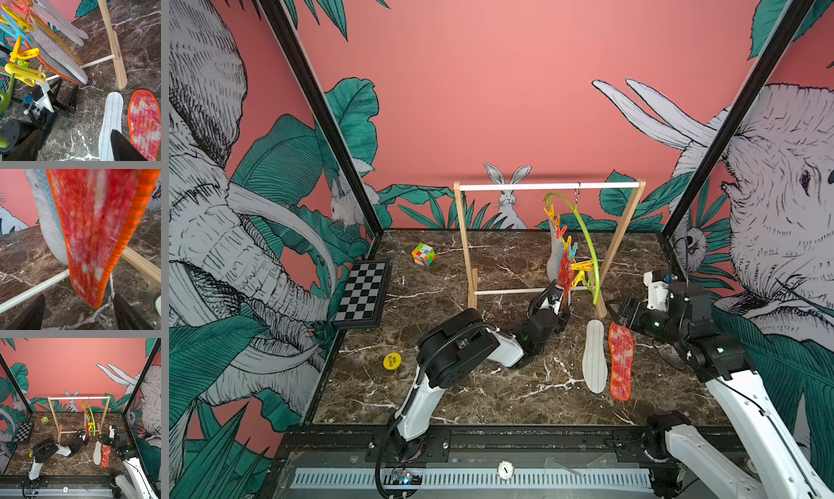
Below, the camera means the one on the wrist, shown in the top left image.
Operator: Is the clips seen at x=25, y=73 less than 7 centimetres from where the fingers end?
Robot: No
